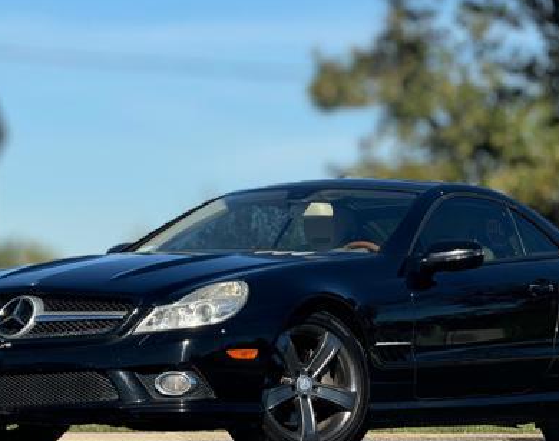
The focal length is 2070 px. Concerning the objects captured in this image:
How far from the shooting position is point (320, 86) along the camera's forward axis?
37.0 m

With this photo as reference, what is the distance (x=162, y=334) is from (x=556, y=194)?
21.9 metres

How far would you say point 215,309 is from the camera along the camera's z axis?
10.1m

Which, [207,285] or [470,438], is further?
[470,438]

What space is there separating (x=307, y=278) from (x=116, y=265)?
1.02 metres

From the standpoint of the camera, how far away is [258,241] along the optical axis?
11349 millimetres

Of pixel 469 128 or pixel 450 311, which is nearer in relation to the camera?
pixel 450 311

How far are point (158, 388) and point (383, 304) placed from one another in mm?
1382

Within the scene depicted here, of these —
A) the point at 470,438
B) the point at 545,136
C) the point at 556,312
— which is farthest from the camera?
the point at 545,136

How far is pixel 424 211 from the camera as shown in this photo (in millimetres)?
11469

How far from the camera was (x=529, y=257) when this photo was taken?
12.0 metres

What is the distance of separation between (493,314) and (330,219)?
1.03 metres

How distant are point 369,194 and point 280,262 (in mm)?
1311

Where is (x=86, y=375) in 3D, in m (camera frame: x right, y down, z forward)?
(-0.93, 0.75, 10.04)

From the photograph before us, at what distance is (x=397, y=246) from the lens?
437 inches

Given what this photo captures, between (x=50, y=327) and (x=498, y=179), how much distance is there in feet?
71.2

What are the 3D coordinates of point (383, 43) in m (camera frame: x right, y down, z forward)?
(1.82, -3.10, 36.22)

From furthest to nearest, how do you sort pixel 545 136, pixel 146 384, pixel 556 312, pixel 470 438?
pixel 545 136
pixel 470 438
pixel 556 312
pixel 146 384

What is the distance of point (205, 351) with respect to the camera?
9.96 m

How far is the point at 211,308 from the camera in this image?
10.1 m

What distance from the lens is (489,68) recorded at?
110 feet

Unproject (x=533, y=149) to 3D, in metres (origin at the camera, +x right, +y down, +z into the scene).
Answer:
(3.86, -1.08, 31.42)

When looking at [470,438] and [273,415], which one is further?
[470,438]
